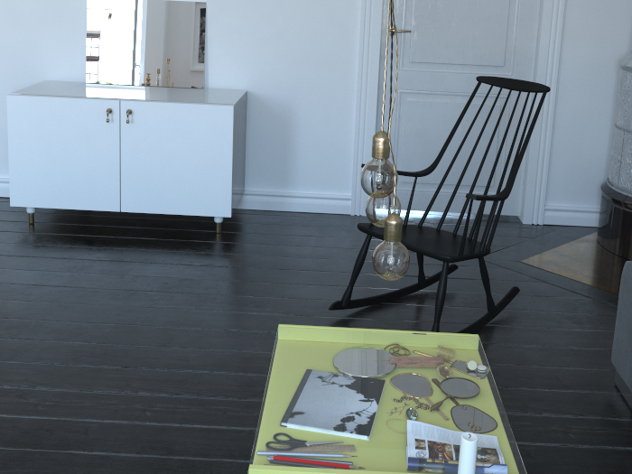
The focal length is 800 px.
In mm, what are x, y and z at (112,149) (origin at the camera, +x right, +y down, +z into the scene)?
(-1084, -467, 4241)

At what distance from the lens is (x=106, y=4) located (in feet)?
14.8

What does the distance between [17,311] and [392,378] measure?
760 cm

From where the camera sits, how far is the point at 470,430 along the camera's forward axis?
35.6 ft

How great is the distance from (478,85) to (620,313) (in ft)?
4.15

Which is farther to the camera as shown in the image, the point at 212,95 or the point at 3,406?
the point at 212,95

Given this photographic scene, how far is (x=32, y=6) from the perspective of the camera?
15.0ft

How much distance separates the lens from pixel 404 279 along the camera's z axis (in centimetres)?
391

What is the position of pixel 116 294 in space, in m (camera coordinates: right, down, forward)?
(-0.88, 0.25, 3.62)

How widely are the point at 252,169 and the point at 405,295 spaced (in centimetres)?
152

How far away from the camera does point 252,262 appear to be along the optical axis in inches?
159

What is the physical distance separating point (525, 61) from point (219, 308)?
93.6 inches

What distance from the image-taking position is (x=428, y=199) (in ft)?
16.0

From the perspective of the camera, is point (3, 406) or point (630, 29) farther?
point (630, 29)

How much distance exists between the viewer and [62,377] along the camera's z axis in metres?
2.92

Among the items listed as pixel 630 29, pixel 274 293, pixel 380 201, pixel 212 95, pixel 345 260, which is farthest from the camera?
pixel 212 95

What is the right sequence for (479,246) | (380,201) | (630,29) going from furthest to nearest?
(630,29), (479,246), (380,201)

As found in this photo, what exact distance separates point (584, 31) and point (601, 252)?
127 centimetres

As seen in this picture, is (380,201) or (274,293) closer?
(380,201)

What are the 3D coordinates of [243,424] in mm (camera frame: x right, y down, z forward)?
(-233, 597, 2682)

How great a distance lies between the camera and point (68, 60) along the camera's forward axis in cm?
466

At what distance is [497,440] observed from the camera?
35.8ft

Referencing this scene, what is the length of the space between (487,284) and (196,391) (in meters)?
1.31
